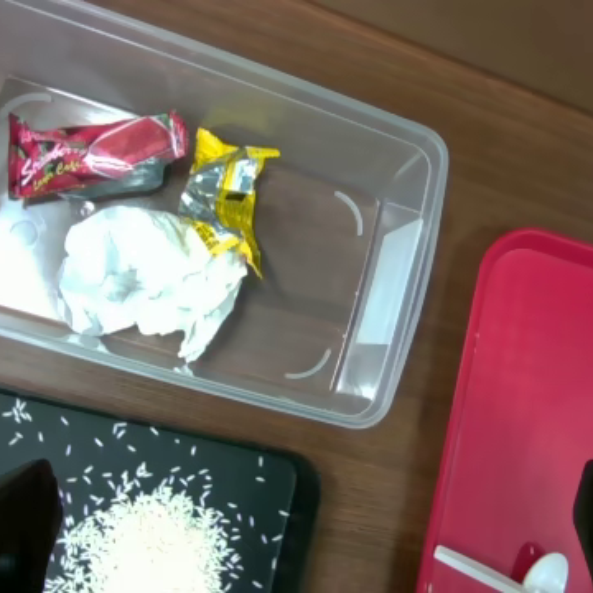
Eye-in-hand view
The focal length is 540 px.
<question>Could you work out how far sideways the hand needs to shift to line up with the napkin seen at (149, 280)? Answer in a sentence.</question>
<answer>The lateral move that lines the hand up with the napkin seen at (149, 280) is 4.5 inches to the left.</answer>
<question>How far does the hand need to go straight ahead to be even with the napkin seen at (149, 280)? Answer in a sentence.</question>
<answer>Measured along the approach axis, the fingertips are short of the napkin seen at (149, 280) by 9.9 inches.</answer>
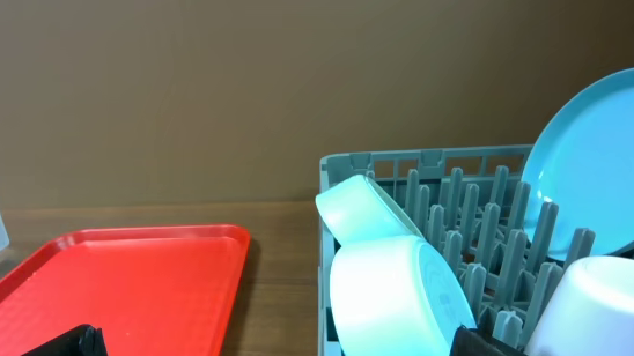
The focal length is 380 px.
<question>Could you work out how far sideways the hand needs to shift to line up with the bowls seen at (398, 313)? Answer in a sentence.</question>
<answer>The lateral move that lines the hand up with the bowls seen at (398, 313) is 2.5 inches to the right.</answer>
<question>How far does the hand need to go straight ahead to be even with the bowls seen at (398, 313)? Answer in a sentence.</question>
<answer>Measured along the approach axis, the fingertips are short of the bowls seen at (398, 313) by 3.5 inches.</answer>
